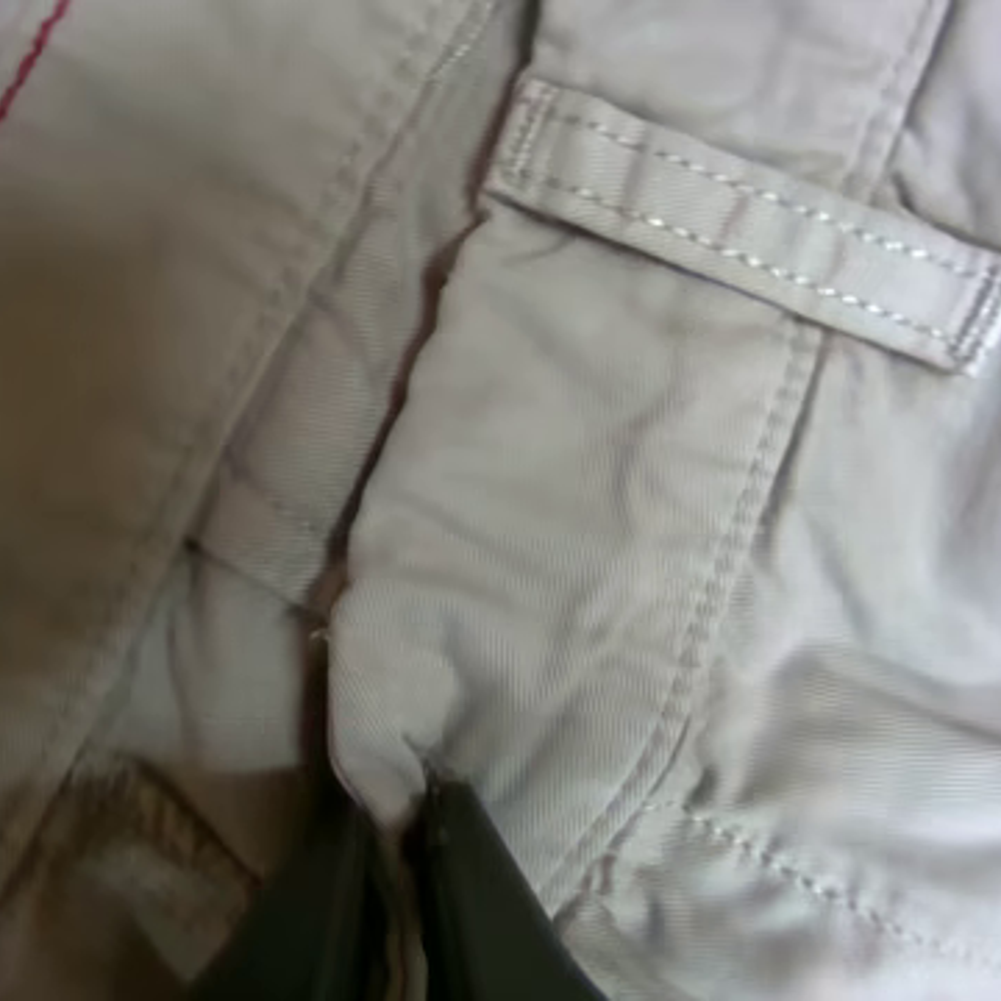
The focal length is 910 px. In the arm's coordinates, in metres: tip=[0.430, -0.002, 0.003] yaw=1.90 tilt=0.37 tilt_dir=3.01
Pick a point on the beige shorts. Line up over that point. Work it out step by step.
Beige shorts: at (574, 399)
Where the gripper would land: (378, 784)
Offset right in the picture: about 0.023 m
Offset up in the picture: about 0.045 m
Picture right, in the arm's axes = (cos(yaw), sin(yaw)) = (cos(1.90), sin(1.90)) = (-0.323, 0.946)
Picture up, in the arm's axes = (-sin(yaw), cos(yaw)) = (-0.946, -0.323)
Move = offset right * picture right + offset up * picture up = 0.023 * (-0.323, 0.946) + 0.045 * (-0.946, -0.323) = (-0.050, 0.007) m
Target = tip + move = (0.430, -0.002) + (-0.050, 0.007) = (0.380, 0.005) m
Distance to move = sqrt((-0.050)^2 + 0.007^2) = 0.050 m
Lined up to begin with (within 0.02 m)? 0.050 >= 0.02, so no
